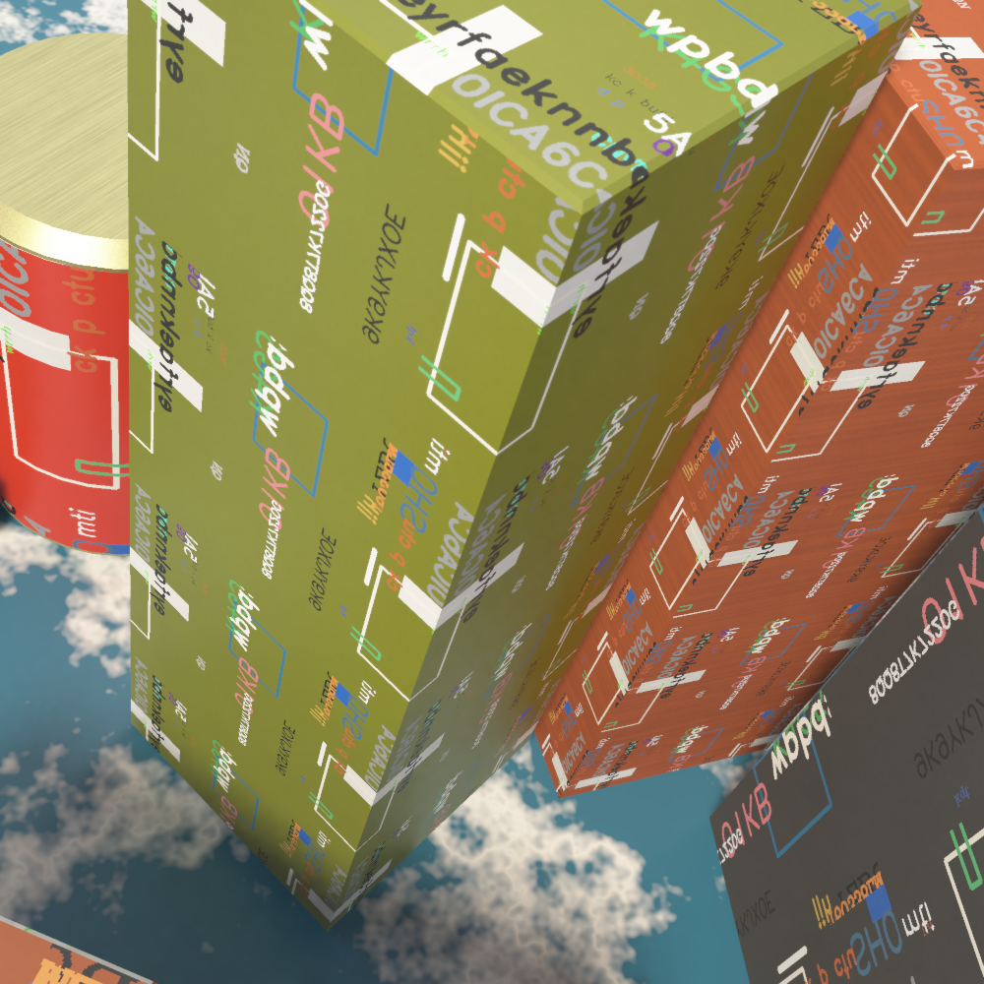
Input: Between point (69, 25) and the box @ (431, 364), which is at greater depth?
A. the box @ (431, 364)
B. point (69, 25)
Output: B
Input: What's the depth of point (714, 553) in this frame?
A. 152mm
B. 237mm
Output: B
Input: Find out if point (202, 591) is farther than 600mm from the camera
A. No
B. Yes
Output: A
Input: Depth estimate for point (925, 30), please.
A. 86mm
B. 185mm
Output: B
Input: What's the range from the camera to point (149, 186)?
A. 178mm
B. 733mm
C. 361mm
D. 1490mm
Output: A
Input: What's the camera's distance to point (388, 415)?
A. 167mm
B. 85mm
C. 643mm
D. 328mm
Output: A
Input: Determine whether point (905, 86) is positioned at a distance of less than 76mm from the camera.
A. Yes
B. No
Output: B
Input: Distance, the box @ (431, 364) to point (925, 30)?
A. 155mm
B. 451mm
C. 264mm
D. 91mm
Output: D
